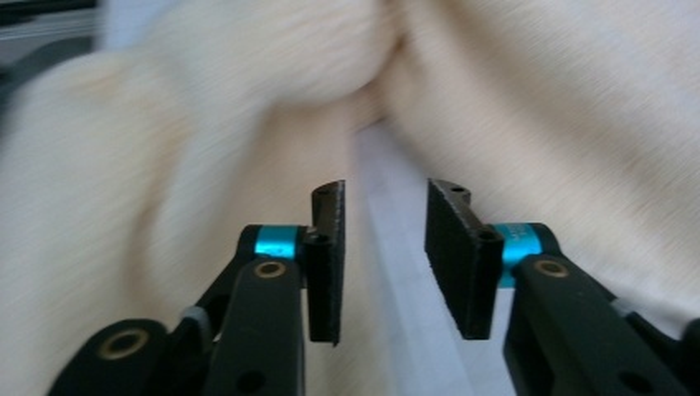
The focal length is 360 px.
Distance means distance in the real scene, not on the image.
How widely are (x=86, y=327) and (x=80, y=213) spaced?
0.04m

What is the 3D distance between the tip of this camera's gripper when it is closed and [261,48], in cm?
10.2

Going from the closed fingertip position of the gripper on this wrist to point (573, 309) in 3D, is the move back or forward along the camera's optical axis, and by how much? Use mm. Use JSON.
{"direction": "back", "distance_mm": 55}

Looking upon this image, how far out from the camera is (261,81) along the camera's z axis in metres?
0.16

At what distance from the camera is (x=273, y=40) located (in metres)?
0.16

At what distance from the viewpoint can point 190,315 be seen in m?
0.06

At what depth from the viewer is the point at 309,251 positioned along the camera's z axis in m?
0.08

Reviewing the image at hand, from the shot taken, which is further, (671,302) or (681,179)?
(681,179)

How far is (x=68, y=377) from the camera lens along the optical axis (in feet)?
0.16

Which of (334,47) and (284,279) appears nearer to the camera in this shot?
(284,279)

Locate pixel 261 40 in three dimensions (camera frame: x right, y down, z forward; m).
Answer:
(-0.040, -0.072, 0.164)

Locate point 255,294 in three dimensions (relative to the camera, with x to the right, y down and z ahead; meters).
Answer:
(-0.017, 0.017, 0.063)

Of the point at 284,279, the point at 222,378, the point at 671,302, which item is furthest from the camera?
the point at 671,302

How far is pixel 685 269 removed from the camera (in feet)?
0.46

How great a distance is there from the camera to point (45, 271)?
136mm

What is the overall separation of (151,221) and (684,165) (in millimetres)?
227

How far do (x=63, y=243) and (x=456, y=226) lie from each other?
149mm

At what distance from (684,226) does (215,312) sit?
18.0 cm

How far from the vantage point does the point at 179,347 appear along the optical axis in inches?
2.20

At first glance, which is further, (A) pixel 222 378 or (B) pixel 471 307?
(B) pixel 471 307

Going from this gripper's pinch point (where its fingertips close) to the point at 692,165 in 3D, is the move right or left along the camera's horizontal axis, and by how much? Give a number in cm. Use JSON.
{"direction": "right", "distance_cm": 13.9}

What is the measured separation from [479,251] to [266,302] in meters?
0.04

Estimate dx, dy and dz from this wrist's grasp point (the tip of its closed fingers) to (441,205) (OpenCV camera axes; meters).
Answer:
(0.016, -0.004, -0.017)

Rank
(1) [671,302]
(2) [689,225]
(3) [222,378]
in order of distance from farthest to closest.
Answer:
(2) [689,225] > (1) [671,302] > (3) [222,378]

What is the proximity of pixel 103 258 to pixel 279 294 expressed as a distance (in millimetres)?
115

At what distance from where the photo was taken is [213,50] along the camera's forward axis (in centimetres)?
16.4

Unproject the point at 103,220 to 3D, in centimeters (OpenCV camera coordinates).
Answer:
(-9.8, 0.9, 14.1)
